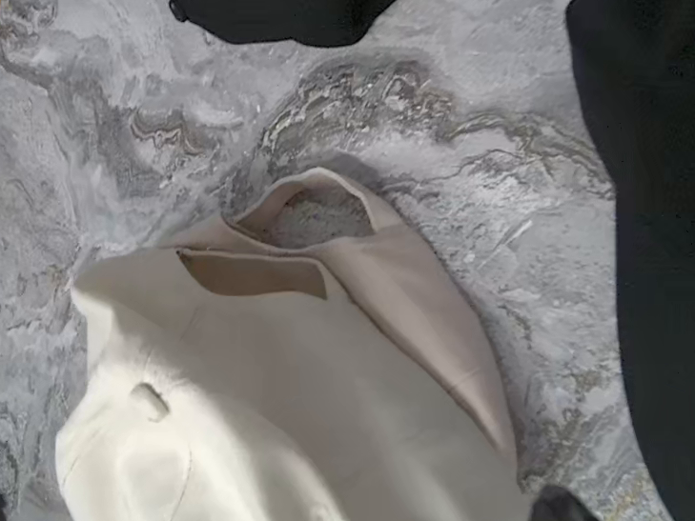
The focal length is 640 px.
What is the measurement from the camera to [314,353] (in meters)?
0.26

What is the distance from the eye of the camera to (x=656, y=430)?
0.25 m

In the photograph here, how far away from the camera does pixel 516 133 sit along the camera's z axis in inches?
11.42

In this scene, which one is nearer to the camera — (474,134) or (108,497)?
(108,497)

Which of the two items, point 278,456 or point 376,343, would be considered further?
point 376,343

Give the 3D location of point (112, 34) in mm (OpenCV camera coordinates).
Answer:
(-174, -155, 439)

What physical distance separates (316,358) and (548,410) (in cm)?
9.6

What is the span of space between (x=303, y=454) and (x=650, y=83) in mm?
156

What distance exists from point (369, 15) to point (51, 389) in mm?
313

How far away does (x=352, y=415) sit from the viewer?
23.9 cm

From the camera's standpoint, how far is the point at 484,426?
0.26 meters

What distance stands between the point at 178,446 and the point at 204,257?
4.02 inches

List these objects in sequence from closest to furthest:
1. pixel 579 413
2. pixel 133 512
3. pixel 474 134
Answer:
1. pixel 133 512
2. pixel 579 413
3. pixel 474 134

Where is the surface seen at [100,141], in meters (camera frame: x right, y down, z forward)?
(-0.178, -0.080, 0.434)

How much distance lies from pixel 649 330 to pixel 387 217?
0.374 feet

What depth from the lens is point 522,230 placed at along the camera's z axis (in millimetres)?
286

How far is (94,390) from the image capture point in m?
0.23

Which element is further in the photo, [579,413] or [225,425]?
[579,413]

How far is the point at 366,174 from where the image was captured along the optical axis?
1.072 ft

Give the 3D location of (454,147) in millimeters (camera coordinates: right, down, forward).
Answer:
(48, -51, 304)

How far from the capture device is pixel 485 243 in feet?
0.96

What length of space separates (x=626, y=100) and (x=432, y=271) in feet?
0.35

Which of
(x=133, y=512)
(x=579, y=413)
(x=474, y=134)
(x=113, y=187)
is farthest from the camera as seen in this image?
(x=113, y=187)
